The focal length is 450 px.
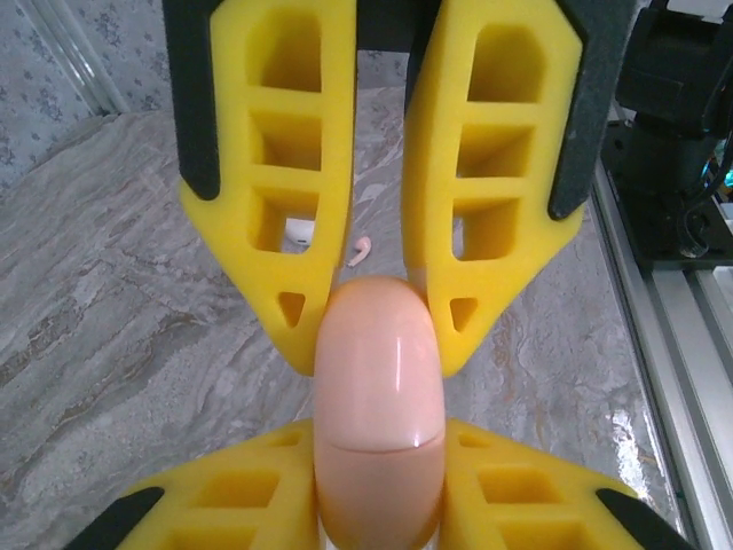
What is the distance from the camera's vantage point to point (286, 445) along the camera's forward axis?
0.248 ft

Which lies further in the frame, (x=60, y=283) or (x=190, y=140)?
(x=60, y=283)

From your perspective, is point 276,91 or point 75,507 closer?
point 276,91

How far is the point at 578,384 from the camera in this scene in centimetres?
29.2

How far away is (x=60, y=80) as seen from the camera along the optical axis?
2.295 ft

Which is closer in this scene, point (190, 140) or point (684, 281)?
point (190, 140)

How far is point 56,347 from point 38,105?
47.6cm

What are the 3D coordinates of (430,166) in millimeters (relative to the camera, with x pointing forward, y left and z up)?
(67, -9, 16)

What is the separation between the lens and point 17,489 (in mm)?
307

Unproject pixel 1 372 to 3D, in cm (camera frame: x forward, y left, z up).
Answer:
(37.9, 31.6, -8.3)

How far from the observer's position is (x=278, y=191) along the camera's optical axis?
6.9 cm

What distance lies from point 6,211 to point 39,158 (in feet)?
0.44

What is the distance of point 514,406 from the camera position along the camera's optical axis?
29.0 centimetres

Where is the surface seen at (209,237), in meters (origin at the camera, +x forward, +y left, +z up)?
(0.069, 0.025, 0.006)

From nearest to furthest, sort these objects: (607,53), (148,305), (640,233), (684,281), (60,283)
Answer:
(607,53)
(684,281)
(640,233)
(148,305)
(60,283)

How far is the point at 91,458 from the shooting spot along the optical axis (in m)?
0.31

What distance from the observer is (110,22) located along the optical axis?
677 millimetres

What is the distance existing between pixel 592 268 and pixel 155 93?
0.74 m

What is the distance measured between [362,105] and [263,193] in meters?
0.56

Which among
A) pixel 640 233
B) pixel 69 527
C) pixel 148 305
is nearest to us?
pixel 69 527

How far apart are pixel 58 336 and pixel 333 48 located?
0.44 meters

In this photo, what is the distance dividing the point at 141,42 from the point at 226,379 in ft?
2.04

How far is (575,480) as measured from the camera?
0.203ft
